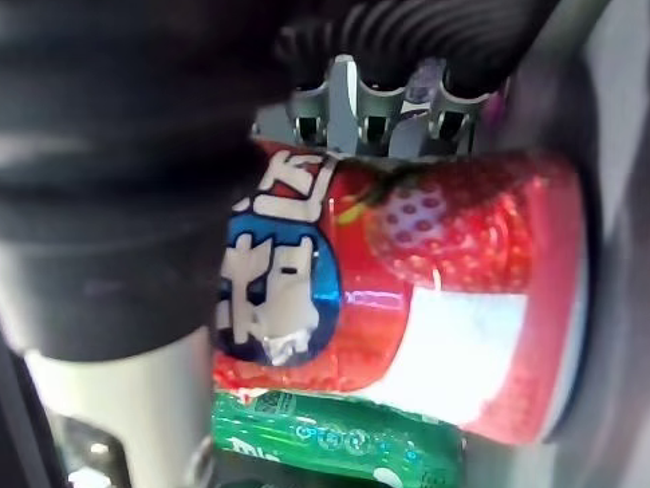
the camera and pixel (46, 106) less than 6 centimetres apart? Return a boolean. true
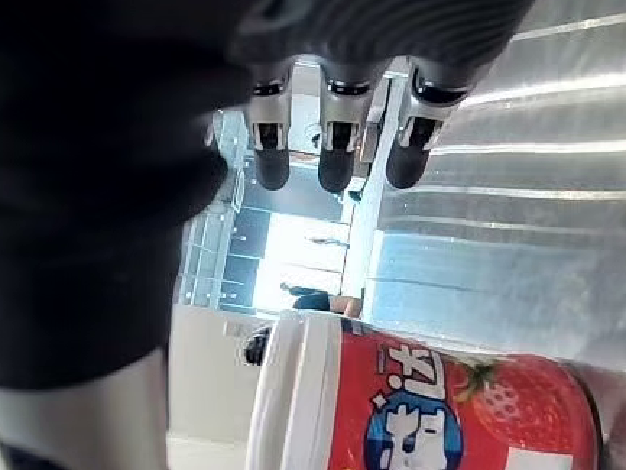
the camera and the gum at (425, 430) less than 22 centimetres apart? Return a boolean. true
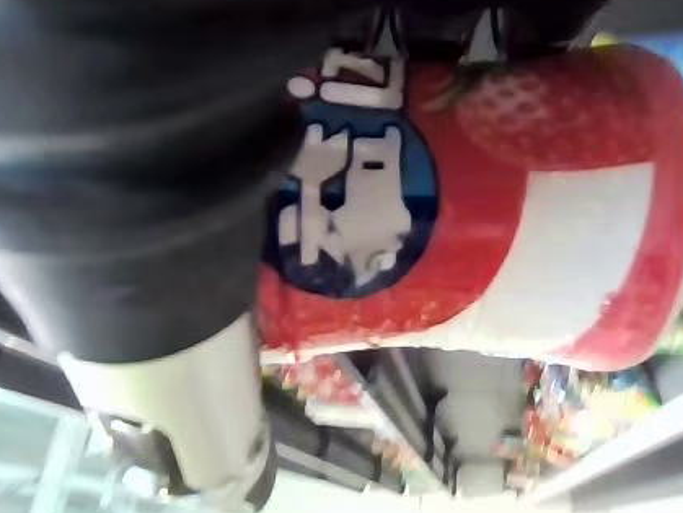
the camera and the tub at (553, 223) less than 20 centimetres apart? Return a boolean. true
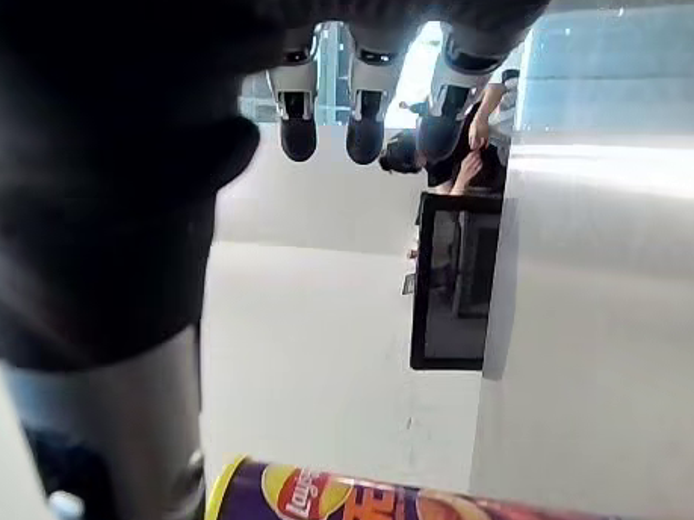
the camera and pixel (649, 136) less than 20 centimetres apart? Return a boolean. false
